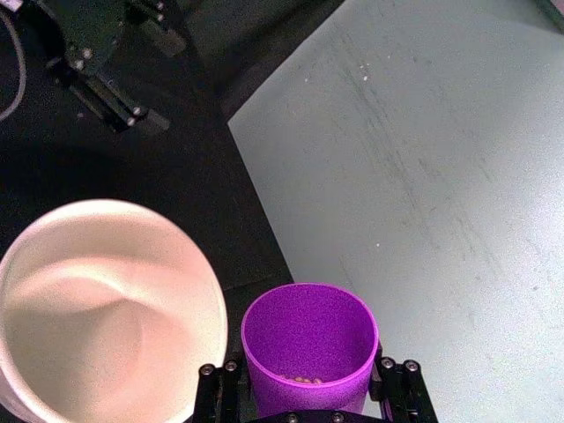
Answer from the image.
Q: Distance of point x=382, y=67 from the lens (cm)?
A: Roughly 71.7 centimetres
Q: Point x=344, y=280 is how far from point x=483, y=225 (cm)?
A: Roughly 29.2 centimetres
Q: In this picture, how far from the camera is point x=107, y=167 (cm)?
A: Roughly 32.8 centimetres
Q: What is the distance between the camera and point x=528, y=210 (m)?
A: Roughly 0.583 metres
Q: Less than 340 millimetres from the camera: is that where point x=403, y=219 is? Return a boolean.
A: False
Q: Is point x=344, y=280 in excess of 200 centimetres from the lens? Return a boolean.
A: False
